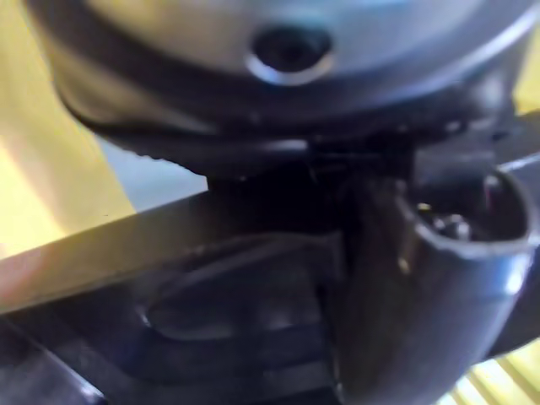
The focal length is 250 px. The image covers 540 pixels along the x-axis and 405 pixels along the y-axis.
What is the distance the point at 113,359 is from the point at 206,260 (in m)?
0.089

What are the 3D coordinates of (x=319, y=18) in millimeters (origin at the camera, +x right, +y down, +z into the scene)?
(6, -34, 43)

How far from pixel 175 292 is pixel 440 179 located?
0.264 ft

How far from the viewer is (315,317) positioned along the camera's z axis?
0.088 m

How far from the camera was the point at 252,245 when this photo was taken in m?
0.069

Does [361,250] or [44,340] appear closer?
[361,250]

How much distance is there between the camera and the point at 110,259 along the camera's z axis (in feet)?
0.252

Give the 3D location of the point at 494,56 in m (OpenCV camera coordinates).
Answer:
(0.040, -0.030, 0.047)

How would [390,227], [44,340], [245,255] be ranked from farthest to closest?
[44,340] → [245,255] → [390,227]

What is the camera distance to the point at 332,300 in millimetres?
76

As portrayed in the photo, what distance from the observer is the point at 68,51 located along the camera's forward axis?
0.047 m

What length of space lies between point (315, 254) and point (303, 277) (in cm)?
1.2

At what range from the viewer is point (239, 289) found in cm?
8.2

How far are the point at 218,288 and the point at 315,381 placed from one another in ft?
0.248

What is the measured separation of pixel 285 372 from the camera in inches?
4.60

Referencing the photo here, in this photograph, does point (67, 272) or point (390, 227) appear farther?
point (67, 272)

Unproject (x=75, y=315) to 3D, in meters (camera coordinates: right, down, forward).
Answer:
(-0.079, 0.037, 0.096)

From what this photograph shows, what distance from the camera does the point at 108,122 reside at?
6.1cm

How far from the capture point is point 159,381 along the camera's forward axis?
0.130m

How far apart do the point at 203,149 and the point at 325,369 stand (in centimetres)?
10.2

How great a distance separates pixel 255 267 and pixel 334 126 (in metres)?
0.045

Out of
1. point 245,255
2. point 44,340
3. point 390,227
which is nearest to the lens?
point 390,227

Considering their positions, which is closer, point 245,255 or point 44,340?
point 245,255
